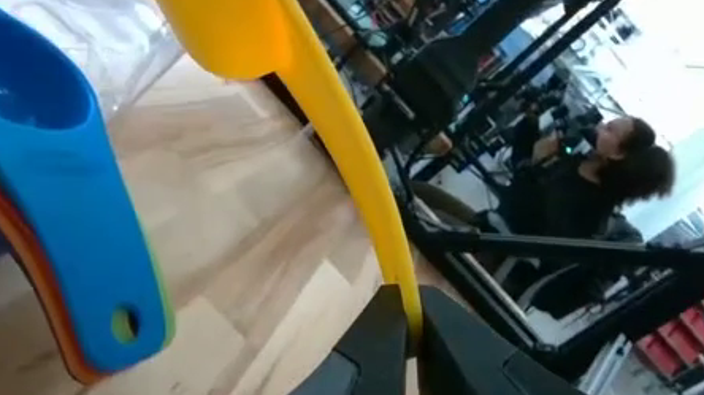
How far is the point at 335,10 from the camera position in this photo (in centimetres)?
164.4

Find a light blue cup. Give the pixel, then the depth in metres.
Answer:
(2, 91), 0.186 metres

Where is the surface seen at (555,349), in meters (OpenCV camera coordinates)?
(0.251, 0.188, 0.617)

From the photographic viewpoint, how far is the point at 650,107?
421.4 centimetres

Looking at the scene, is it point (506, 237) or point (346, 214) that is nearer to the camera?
point (346, 214)

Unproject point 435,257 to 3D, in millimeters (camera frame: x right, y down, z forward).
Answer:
(99, 72, 608)

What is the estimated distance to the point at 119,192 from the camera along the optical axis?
6.60 inches

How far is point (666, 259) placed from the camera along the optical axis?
544mm

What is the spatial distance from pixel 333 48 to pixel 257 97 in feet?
3.649

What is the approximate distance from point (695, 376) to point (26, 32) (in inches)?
213.59

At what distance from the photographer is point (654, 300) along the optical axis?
557mm

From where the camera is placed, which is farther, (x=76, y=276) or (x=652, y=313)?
(x=652, y=313)

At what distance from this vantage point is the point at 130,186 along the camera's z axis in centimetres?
28.9

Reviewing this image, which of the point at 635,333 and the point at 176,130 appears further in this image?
the point at 635,333

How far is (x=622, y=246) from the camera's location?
1.827ft

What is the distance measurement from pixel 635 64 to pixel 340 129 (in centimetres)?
488.2

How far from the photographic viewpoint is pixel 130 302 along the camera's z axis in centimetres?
15.1

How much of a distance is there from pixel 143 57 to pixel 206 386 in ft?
0.924
